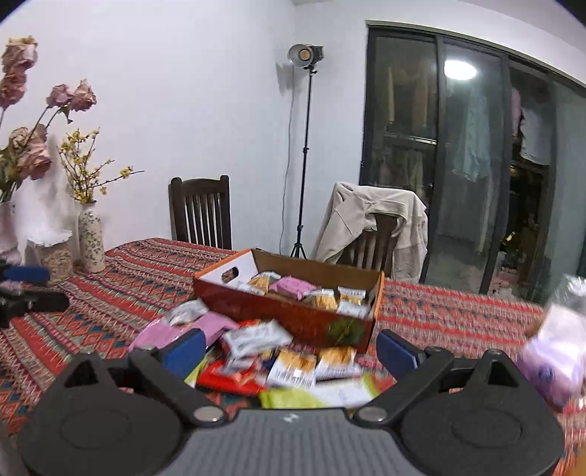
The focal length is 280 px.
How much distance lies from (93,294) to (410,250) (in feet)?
4.255

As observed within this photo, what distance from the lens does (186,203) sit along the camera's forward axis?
112.4cm

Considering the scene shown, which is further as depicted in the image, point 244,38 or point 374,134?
point 374,134

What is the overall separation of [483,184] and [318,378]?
2.351 metres

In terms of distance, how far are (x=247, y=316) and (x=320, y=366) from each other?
6.37 inches

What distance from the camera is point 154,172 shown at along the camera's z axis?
967 millimetres

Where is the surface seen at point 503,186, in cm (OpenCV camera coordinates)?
(160.2, -44.0, 166.3)

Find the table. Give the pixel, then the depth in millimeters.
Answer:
(103, 295), 510 millimeters

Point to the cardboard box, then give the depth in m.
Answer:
(291,314), 0.424 m

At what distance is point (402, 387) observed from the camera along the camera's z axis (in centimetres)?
6.4

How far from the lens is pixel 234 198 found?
1518mm

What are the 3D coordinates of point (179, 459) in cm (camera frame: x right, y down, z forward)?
(-2.1, 4.0, 3.6)

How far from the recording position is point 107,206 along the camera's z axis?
30.78 inches

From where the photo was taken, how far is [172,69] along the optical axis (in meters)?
0.921

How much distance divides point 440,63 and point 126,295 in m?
2.427

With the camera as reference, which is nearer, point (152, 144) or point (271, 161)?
point (152, 144)

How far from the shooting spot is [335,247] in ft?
4.614

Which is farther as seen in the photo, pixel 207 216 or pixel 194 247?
pixel 207 216

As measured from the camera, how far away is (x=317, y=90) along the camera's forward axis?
1864 mm
